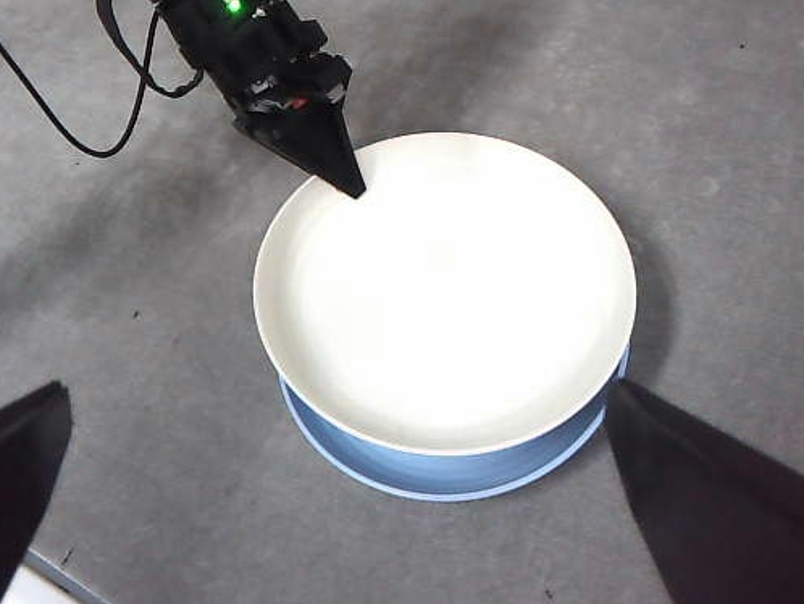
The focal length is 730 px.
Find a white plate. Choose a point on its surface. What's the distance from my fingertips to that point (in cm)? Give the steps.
Where the fingertips would meet: pixel (343, 403), depth: about 12.3 cm
White plate: pixel (448, 310), depth: about 41.6 cm
Forward = object depth - fingertip depth = 41.6 - 12.3 = 29.3 cm
Right of the fingertips: about 6.2 cm
Down from the fingertips: about 1.7 cm
Distance = sqrt(forward^2 + right^2 + down^2) = sqrt(29.3^2 + 6.2^2 + 1.7^2) = 30.0 cm
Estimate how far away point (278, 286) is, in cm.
42.4
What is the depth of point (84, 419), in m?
0.470
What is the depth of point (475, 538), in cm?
36.8
